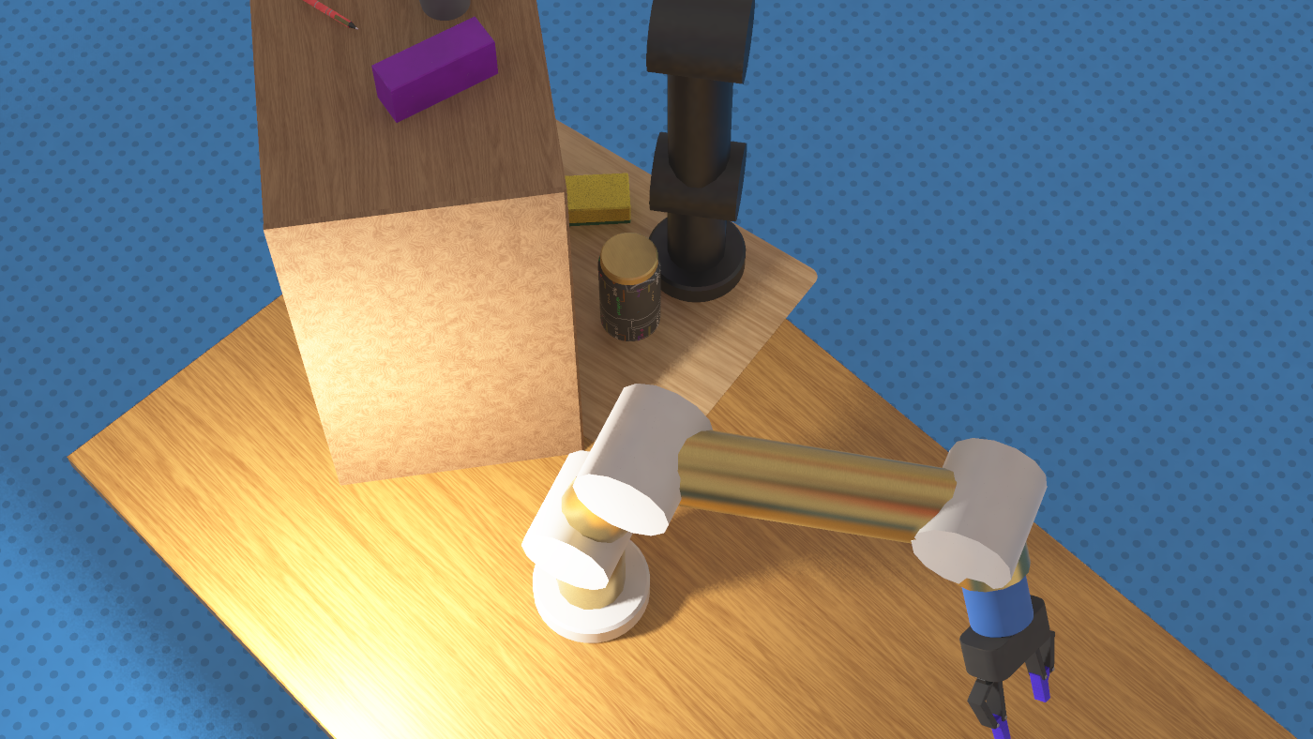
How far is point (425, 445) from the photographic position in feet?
7.870

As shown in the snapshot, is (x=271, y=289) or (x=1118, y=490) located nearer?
(x=1118, y=490)

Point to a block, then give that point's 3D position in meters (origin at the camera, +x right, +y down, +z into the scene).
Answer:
[435, 69], at (-0.228, -0.310, 2.014)

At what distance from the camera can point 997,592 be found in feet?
6.678

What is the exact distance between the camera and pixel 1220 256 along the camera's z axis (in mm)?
3436

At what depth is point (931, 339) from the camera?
3.347 meters

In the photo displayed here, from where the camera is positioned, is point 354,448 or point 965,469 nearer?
point 965,469

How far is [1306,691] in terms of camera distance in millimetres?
3015

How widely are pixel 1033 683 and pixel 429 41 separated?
3.152 ft

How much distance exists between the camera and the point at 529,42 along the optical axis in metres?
2.101

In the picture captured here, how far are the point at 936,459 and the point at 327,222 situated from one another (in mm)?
886

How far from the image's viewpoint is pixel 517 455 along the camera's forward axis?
2455 mm

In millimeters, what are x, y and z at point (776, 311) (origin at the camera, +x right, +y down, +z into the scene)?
(159, -77, 2585)

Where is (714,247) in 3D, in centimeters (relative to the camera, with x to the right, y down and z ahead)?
(7.5, -16.0, 253.9)

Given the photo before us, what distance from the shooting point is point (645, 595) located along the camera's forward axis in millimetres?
2338

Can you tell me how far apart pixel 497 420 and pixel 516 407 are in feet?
0.116

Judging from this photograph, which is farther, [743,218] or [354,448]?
[743,218]

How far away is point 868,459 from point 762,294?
620 millimetres
